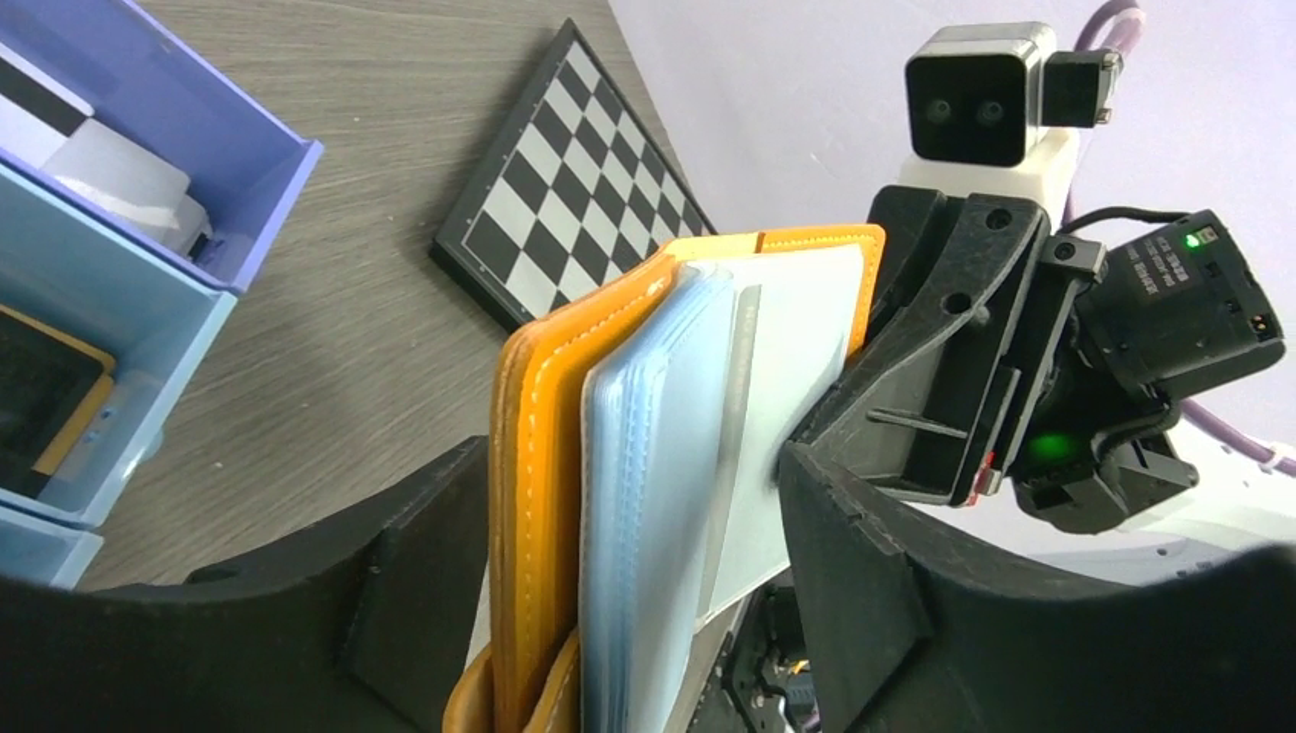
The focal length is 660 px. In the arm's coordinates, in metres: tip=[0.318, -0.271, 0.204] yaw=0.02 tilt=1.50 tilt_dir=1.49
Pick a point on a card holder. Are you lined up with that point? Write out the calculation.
Card holder: pixel (654, 388)
Where the gripper would land, going straight down: (634, 449)
Error right in the image ≈ -0.039 m (measured in the arm's xy plane; from this camera angle, the point appears right of the landing spot)
Error up in the image ≈ -0.016 m (measured in the arm's xy plane; from this camera angle, the point appears above the landing spot)
Image right, in the arm's axes = (cos(yaw), sin(yaw)) = (cos(0.02), sin(0.02)) = (1.000, 0.020)
Image up, in the arm's axes = (-sin(yaw), cos(yaw)) = (-0.020, 1.000)
Move = error right * image right + error up * image up = -0.039 * (1.000, 0.020) + (-0.016) * (-0.020, 1.000) = (-0.039, -0.017) m
Goal = tip + move = (0.318, -0.271) + (-0.039, -0.017) = (0.279, -0.288) m
Length of the move = sqrt((-0.039)^2 + (-0.017)^2) = 0.043 m
Lined up (within 0.02 m)? 0.043 >= 0.02, so no
